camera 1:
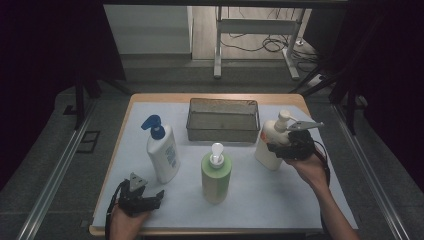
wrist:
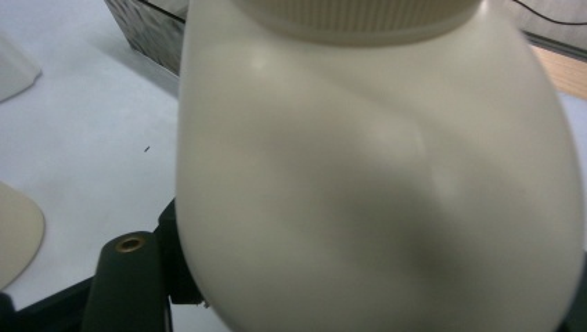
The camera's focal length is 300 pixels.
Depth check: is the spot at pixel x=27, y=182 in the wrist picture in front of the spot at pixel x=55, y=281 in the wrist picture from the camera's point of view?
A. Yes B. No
B
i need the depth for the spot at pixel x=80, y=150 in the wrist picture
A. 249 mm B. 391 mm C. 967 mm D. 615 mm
A
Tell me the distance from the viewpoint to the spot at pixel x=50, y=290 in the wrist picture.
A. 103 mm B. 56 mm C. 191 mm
C
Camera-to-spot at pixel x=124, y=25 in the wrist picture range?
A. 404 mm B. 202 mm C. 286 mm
C
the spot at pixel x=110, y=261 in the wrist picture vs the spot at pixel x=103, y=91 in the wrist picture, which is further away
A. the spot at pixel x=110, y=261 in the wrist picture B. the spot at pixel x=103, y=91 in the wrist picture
B
